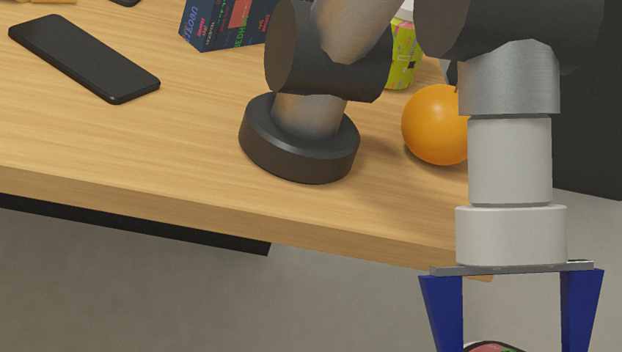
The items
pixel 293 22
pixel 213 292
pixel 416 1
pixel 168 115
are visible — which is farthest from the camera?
pixel 213 292

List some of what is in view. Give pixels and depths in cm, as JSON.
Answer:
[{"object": "phone", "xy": [84, 59], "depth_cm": 130.7}]

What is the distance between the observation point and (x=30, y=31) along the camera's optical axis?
4.335 ft

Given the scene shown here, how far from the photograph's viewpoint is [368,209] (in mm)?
1245

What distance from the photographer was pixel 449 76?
3014 mm

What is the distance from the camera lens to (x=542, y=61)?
2.780 ft

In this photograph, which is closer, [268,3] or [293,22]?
[293,22]

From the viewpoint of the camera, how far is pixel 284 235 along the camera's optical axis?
1209mm

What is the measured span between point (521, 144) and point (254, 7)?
608mm

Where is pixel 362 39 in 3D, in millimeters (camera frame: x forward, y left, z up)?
(1171, -43, 113)

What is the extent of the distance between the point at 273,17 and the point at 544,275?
1.37 metres

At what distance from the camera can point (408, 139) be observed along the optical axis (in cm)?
132.0

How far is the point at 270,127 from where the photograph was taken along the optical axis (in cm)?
124.4

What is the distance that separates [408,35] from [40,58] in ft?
1.19

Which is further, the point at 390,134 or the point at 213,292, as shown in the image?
the point at 213,292

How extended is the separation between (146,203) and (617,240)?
165.8cm

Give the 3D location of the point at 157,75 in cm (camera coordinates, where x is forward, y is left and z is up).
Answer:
(133.5, 14.5, 9.5)

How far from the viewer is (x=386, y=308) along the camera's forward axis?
2.28m
